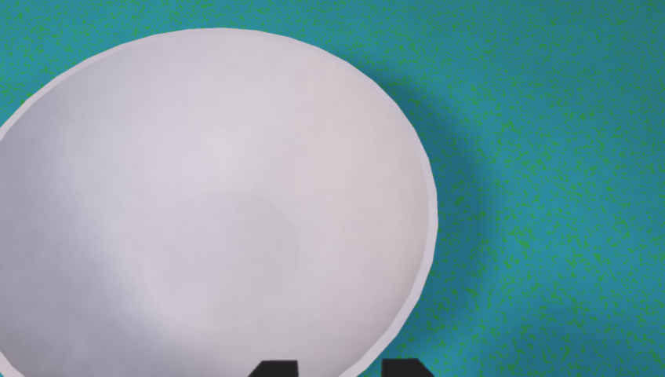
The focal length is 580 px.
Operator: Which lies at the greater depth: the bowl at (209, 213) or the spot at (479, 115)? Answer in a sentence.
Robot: It would be the spot at (479, 115).
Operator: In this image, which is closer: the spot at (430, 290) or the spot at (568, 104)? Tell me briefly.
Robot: The spot at (430, 290), it seems.
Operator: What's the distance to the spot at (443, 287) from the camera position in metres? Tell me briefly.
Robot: 0.235 m.
